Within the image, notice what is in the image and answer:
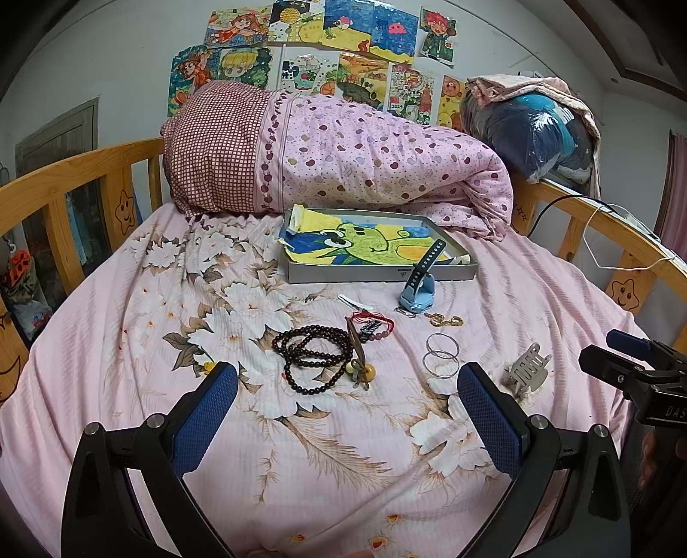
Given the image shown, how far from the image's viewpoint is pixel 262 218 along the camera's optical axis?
1.866 feet

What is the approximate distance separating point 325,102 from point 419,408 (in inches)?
28.78

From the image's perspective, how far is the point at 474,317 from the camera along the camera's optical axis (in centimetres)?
36.3

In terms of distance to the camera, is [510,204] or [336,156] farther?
[510,204]

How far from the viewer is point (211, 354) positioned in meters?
0.25

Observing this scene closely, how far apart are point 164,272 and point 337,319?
0.29 meters

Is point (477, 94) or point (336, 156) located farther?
point (477, 94)

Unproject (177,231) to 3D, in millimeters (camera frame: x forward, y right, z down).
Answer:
(494, -375, -129)

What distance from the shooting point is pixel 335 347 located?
289 millimetres

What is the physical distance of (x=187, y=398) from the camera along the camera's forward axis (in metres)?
0.07

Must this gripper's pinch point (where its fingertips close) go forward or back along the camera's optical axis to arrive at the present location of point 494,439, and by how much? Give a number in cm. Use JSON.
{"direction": "back", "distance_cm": 6.4}

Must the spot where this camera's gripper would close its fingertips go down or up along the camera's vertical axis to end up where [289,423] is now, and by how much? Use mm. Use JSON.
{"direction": "down", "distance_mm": 78}

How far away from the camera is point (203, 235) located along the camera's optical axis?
0.49 meters

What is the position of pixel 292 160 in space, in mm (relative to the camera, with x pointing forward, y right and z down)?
(518, -114, -280)

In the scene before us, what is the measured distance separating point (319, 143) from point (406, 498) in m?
0.64

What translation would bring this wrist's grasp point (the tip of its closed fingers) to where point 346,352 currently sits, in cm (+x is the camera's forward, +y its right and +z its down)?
(15.1, 0.2, 3.4)

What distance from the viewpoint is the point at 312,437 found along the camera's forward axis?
0.630 ft

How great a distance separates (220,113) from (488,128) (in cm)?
80.1

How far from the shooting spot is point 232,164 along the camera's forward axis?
0.50 metres

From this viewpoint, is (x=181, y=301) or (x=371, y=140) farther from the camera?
(x=371, y=140)

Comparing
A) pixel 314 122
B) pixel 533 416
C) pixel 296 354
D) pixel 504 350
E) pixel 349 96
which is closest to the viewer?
pixel 533 416

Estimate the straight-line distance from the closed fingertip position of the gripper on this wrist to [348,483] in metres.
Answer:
0.12

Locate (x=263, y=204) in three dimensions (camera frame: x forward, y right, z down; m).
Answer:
(0.558, -0.184, -0.193)

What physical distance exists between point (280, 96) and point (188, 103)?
0.27 meters

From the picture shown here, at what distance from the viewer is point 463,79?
41.26 inches

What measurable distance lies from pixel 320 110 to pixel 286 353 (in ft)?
1.98

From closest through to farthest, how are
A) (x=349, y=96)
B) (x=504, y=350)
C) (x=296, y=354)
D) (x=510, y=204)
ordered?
(x=296, y=354), (x=504, y=350), (x=510, y=204), (x=349, y=96)
